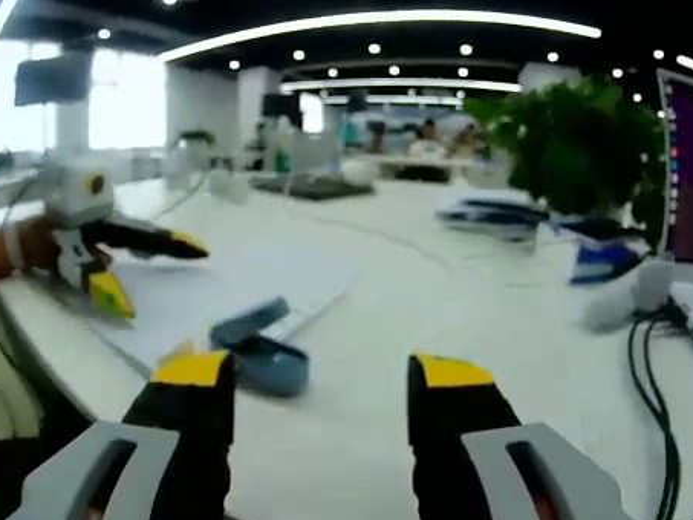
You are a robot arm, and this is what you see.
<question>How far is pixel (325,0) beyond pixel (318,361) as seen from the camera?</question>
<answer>291.4 centimetres</answer>
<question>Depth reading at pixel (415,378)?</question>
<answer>9.9 centimetres</answer>
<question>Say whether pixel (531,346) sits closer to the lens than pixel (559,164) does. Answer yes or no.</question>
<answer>yes</answer>
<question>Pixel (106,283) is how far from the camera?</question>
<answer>20.5 centimetres</answer>
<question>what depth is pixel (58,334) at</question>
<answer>18.0 centimetres</answer>
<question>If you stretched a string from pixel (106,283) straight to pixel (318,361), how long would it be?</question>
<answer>17.4 centimetres</answer>
